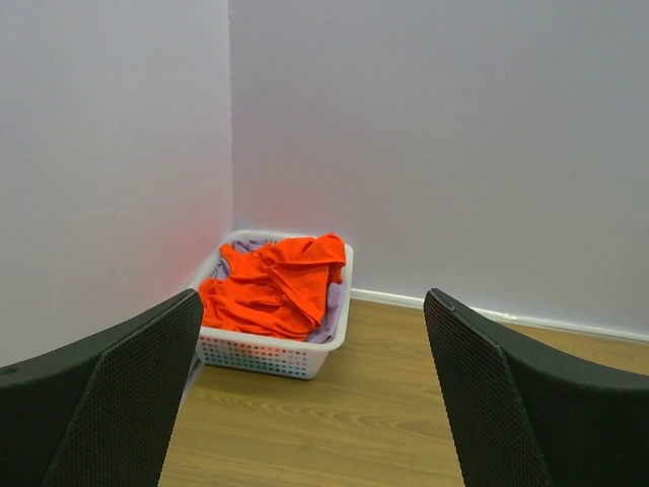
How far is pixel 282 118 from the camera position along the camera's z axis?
763mm

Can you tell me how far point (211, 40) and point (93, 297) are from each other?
45.1 centimetres

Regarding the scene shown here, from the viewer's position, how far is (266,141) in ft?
2.588

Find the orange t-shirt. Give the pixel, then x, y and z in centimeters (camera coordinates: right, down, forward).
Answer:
[272, 285], at (-9.6, 6.3, 69.3)

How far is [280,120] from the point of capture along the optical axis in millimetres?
766

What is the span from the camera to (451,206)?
0.787 meters

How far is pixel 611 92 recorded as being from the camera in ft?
2.154

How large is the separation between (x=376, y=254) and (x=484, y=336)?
765mm

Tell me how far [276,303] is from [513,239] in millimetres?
493

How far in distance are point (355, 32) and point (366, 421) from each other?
632mm

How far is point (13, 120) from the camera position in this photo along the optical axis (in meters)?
0.335

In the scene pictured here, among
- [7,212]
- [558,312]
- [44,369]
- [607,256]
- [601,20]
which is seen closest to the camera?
[44,369]

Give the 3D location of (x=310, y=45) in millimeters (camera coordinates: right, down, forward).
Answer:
(-30, -361, 698)

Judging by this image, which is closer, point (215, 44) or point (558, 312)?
point (215, 44)

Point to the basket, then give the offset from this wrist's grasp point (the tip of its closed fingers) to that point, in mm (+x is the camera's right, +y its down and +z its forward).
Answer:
(265,355), offset (-87, 142, 443)

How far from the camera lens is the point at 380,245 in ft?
2.778

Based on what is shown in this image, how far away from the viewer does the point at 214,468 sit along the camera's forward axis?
496 millimetres

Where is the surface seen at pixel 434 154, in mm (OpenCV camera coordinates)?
(202, -178, 748)

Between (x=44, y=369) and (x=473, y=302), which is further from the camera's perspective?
(x=473, y=302)
